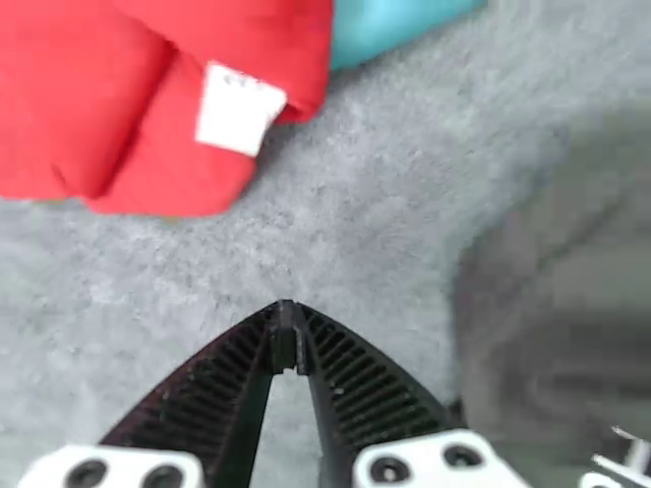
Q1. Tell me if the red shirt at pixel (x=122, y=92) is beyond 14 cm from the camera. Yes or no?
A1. no

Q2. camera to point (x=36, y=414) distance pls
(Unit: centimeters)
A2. 18.6 cm from the camera.

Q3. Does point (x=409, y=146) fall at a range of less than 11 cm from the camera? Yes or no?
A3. no

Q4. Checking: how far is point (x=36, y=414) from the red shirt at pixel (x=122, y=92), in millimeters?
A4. Roughly 146 mm in a straight line.

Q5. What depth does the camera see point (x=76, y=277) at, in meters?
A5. Maybe 0.160 m.

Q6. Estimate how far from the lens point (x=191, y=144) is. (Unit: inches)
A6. Its depth is about 4.7 in.

